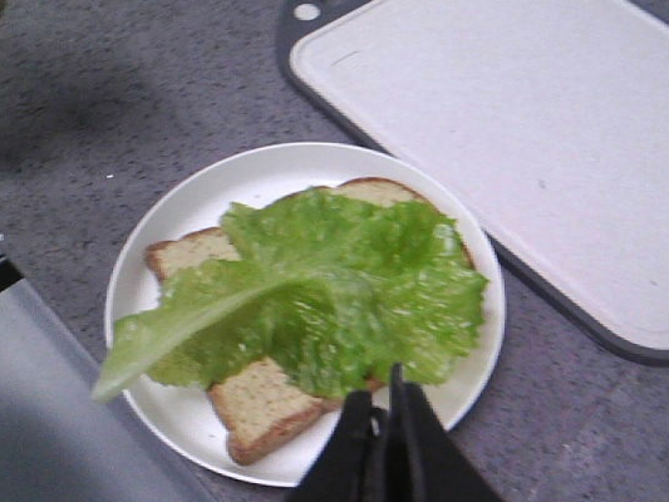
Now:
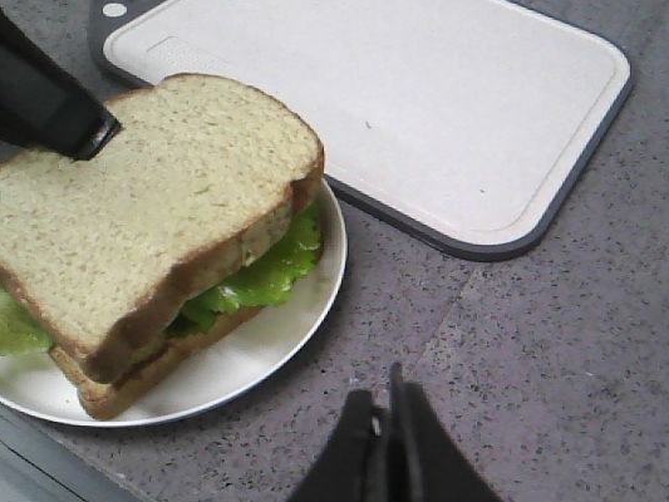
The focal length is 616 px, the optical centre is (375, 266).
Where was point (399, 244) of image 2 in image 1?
[553, 325]
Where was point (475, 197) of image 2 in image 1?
[643, 288]
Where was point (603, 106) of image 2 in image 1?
out of view
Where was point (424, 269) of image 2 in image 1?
[576, 359]
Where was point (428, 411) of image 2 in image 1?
on the gripper
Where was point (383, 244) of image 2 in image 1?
[536, 322]
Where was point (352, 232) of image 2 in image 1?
[505, 302]
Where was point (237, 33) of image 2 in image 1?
[421, 55]
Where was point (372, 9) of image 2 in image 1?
[564, 44]
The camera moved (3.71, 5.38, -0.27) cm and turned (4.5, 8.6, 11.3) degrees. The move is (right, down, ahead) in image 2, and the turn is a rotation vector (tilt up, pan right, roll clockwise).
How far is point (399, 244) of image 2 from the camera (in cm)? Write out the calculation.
In image 1: (553, 325)
Lens distortion: small
Without the rotation = (553, 325) rotated by (-4.5, -8.6, -11.3) degrees = (470, 345)
Shift in y = 345 - 244 = 101 px
Pixels from centre = 345 - 266 = 79 px
Depth = (focal length * move down - pixels from centre * move ahead) / shift = (616 * 5.38 - 79 * (-0.27)) / 101 = (3314.08 - (-21.33)) / 101 = 3335.41 / 101 = 33.0 cm
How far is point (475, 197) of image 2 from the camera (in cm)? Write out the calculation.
In image 1: (643, 288)
Lens distortion: small
Without the rotation = (643, 288) rotated by (-4.5, -8.6, -11.3) degrees = (544, 292)
Shift in y = 292 - 197 = 95 px
Pixels from centre = 292 - 266 = 26 px
Depth = (focal length * move down - pixels from centre * move ahead) / shift = (616 * 5.38 - 26 * (-0.27)) / 95 = (3314.08 - (-7.02)) / 95 = 3321.1 / 95 = 35.0 cm
